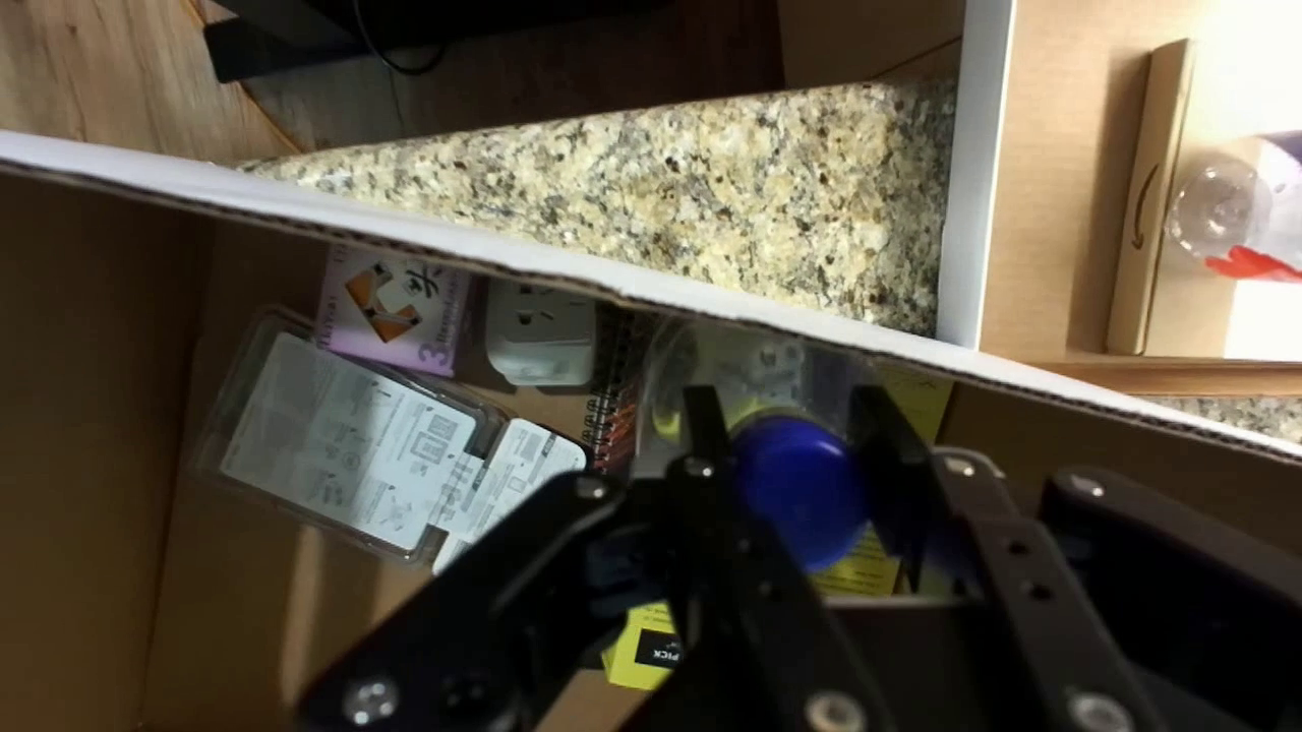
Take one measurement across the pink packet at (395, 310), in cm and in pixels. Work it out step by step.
Actual span ≈ 6.0 cm
Endpoints: (320, 294), (461, 325)
Span in pixels = √((461 − 320)² + (325 − 294)²) = 144 px
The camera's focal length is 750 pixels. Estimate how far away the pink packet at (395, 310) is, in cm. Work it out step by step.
Distance from the camera = focal length × actual span / span in pixels = 750 × 6.0 / 144 = 31.2 cm
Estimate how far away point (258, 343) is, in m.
0.36
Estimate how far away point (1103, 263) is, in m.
0.42
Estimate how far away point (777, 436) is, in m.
0.15
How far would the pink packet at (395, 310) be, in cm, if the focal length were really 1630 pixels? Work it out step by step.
Distance from the camera = focal length × actual span / span in pixels = 1630 × 6.0 / 144 = 67.9 cm
